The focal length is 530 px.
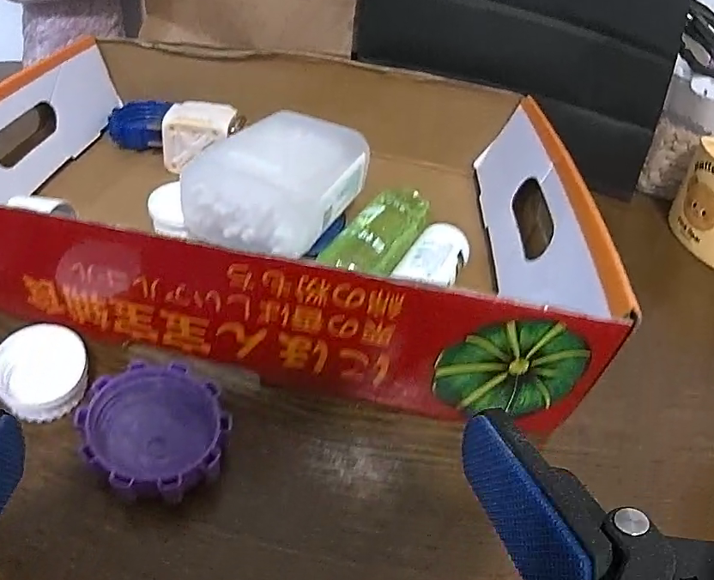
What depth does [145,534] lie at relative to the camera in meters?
0.15

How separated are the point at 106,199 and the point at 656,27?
412 mm

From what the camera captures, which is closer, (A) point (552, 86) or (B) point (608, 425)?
(B) point (608, 425)

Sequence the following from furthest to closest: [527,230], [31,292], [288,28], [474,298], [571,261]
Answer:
[288,28] → [527,230] → [571,261] → [31,292] → [474,298]

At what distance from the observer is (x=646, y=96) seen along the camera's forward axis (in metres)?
0.35

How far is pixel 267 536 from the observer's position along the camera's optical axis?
163 millimetres

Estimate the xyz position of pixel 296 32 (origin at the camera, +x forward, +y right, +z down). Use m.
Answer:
(0.391, -0.042, -0.209)

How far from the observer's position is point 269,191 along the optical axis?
22.0cm

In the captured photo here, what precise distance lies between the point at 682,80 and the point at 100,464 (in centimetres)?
46.2

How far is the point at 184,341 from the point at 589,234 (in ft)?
0.58

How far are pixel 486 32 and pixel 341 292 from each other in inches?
10.96

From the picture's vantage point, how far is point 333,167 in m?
0.24

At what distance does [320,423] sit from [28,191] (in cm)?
22.1

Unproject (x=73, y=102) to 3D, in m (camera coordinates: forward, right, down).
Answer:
(0.306, -0.190, -0.129)

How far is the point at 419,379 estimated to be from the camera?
19.6 cm

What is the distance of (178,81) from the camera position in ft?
1.15

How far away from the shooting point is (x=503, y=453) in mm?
99

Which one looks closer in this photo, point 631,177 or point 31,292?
point 31,292

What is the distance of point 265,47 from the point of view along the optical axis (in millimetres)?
398

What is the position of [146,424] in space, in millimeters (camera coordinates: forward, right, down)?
(174, -74, 49)

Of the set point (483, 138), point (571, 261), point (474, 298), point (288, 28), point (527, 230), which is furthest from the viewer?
point (288, 28)

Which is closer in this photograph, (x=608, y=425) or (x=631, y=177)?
(x=608, y=425)

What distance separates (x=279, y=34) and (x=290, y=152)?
21.7 cm
